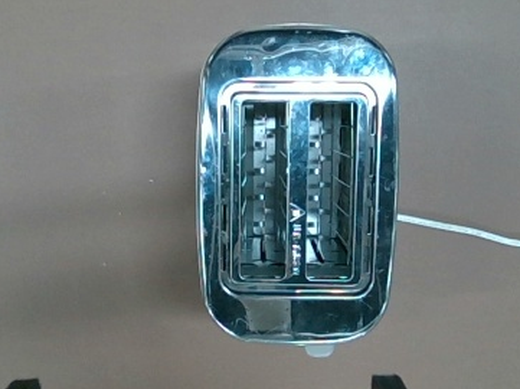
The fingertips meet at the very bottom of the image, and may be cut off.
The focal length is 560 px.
How far up or down in the gripper frame must the TCP shift to be aligned with the toaster at (300,203)?

up 15 millimetres

The gripper needs to line up with the toaster at (300,203); what side-to-side move does that take?
Options: right 56 millimetres | left 56 millimetres

right 56 millimetres

If the end effector travels 500 millimetres straight along where it's pointed, does it stop short of the toaster at (300,203)?
Options: No | Yes

No

